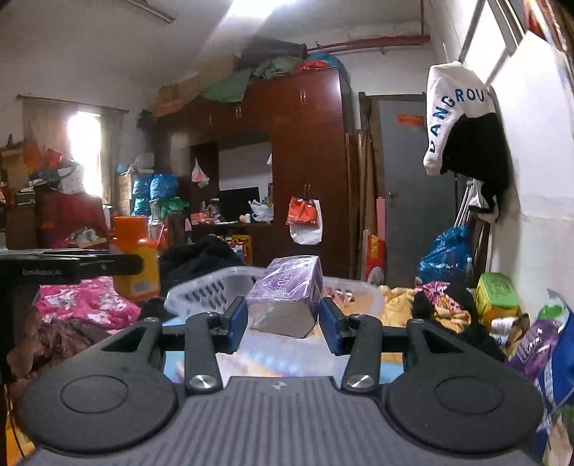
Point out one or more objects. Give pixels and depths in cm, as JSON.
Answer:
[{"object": "brown wardrobe", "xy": [305, 151], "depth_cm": 252.0}, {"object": "purple box", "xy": [287, 290], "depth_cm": 14.0}, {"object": "orange bottle", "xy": [150, 272], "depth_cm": 22.8}, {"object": "green tin", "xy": [496, 290], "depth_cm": 87.2}]

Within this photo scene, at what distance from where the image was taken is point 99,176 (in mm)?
2948

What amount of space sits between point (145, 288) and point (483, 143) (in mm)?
1399

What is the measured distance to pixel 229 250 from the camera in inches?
64.37

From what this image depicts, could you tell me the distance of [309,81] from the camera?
2.37m

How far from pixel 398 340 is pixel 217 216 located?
3304 mm

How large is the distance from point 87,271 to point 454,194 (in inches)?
112.82

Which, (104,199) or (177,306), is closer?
(177,306)

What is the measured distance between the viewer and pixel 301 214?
2563mm

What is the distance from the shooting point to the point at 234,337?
0.354 ft

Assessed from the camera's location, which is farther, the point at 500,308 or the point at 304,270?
the point at 500,308

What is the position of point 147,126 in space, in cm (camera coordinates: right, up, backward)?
(-206.8, 172.4, -343.9)

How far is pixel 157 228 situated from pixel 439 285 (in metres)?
2.95

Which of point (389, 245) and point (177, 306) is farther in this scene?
point (389, 245)

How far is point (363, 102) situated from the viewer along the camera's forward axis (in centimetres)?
266.4

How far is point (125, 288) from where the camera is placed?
8.44 inches

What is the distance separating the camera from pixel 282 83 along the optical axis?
248.3 centimetres

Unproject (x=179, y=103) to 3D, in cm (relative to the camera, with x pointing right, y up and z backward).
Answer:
(-140.8, 184.4, -309.7)
